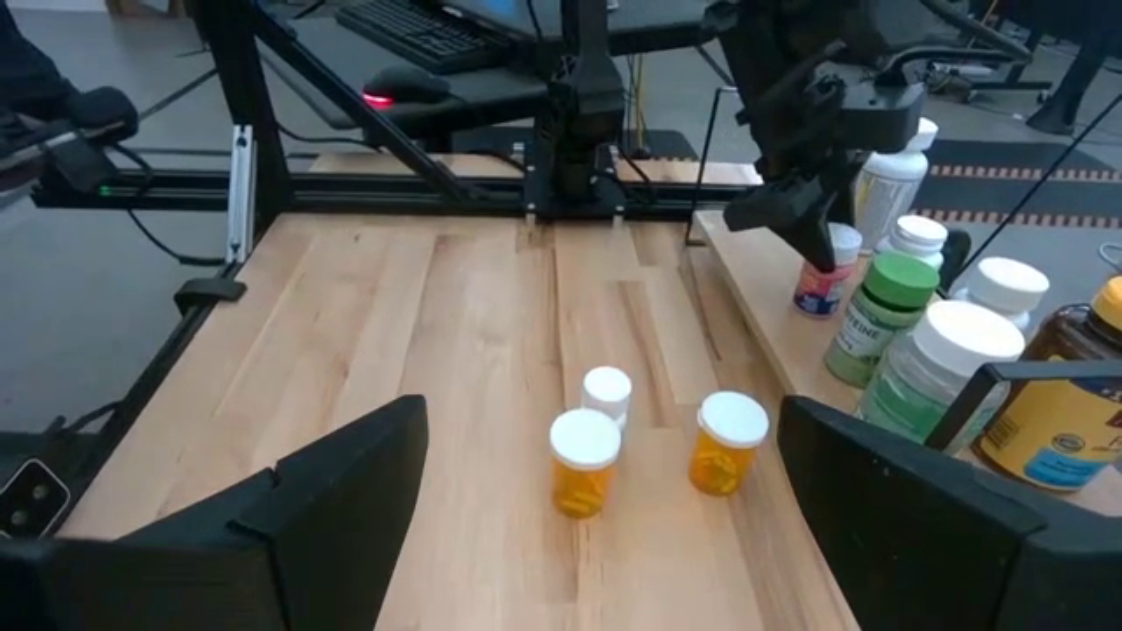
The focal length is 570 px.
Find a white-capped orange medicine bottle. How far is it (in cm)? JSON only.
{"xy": [730, 414], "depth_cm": 38.5}
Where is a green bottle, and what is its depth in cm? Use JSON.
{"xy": [889, 300], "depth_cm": 39.8}
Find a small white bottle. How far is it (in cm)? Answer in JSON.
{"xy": [917, 237], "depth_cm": 47.0}
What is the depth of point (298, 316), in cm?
54.2
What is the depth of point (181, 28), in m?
4.165
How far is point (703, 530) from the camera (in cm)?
39.1
